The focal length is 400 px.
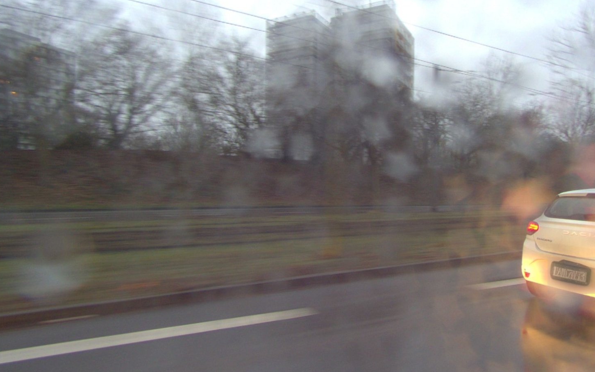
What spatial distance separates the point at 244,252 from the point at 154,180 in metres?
21.5

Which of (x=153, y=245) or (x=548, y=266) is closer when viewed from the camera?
(x=548, y=266)

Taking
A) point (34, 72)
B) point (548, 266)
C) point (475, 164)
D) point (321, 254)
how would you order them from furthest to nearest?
point (475, 164) → point (34, 72) → point (321, 254) → point (548, 266)

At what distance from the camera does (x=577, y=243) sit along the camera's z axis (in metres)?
4.01

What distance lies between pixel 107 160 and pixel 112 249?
73.8ft

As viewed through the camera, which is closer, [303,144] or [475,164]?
[303,144]

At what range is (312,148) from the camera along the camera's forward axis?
39102mm

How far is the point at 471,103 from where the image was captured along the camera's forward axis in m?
26.1

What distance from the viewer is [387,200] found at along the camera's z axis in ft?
108

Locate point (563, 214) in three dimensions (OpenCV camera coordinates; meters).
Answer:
(2.84, 0.29, 4.20)

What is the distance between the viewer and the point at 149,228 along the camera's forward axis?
10.8 metres

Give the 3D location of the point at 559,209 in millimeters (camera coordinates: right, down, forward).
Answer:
(2816, 240, 4211)

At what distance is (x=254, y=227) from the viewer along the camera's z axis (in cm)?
1161

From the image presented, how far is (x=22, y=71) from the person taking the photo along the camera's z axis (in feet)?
73.9

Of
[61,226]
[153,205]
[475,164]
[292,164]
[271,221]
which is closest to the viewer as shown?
[61,226]

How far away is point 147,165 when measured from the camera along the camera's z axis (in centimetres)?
2916

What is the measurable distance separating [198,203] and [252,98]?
29.5 ft

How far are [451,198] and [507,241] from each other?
3672 centimetres

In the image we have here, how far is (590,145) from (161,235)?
12.9 meters

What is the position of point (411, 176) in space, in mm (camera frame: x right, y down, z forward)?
(12307, -1017, 43020)

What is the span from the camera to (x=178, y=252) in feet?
24.9

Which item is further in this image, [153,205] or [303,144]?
[303,144]

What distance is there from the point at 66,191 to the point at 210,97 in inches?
481
